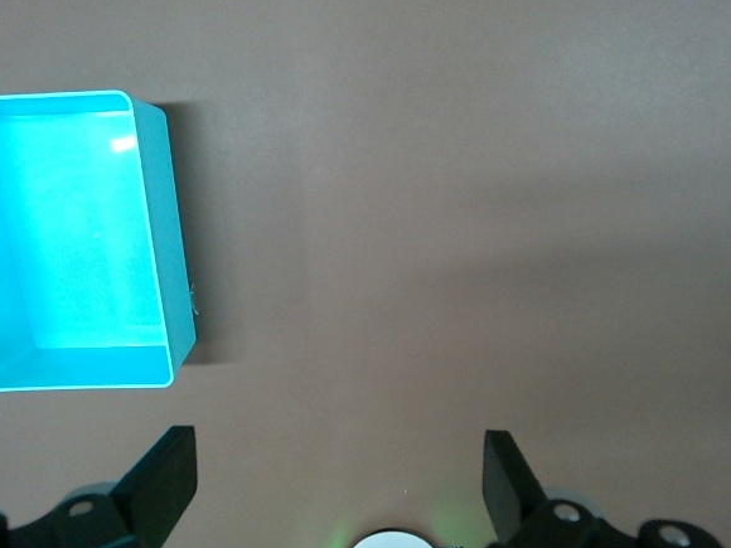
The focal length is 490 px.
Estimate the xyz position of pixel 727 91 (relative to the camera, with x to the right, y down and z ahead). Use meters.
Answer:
(0.420, -0.212, 0.556)

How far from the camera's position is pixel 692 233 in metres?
0.597

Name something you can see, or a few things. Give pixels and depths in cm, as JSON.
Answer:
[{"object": "bin", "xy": [173, 270], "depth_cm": 58.2}]

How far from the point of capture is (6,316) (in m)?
0.618

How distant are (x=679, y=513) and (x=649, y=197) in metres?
0.471

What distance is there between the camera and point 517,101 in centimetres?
56.5

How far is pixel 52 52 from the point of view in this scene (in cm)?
56.6

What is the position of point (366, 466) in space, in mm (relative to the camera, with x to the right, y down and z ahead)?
(1, 275, 694)

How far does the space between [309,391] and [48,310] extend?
0.362 metres

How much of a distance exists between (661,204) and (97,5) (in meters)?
0.702

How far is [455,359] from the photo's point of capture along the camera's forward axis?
0.649 meters

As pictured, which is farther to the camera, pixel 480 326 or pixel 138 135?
pixel 480 326

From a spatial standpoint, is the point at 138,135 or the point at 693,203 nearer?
the point at 138,135

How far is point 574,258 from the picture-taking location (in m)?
0.609

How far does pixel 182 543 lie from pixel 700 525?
770 mm

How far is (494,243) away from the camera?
60.8 centimetres

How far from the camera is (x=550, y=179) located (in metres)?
0.586

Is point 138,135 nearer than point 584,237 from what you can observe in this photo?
Yes
